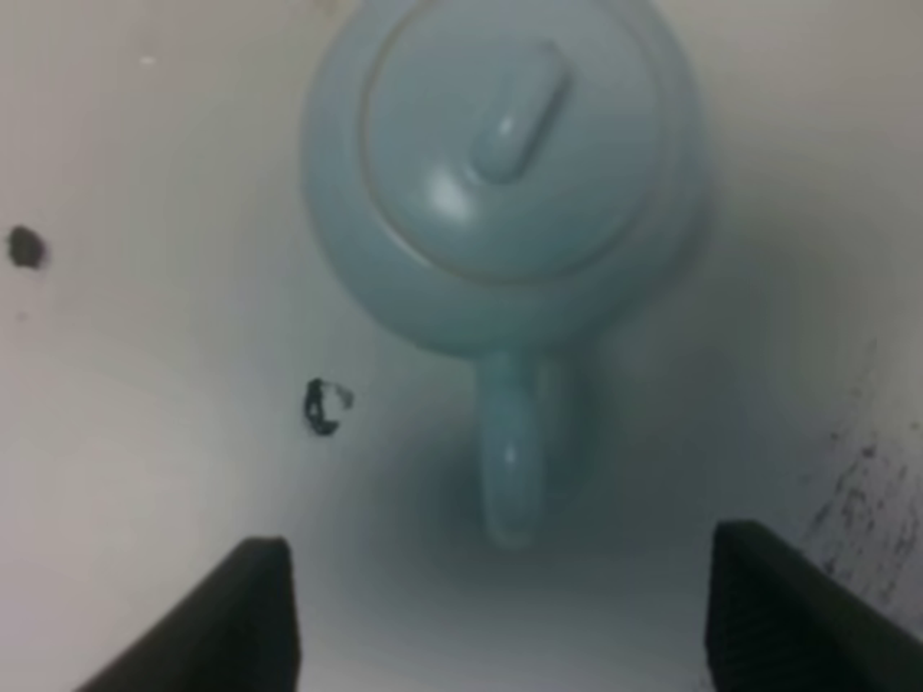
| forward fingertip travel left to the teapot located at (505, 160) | 0.033 metres |
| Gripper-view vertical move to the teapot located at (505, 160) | Up |
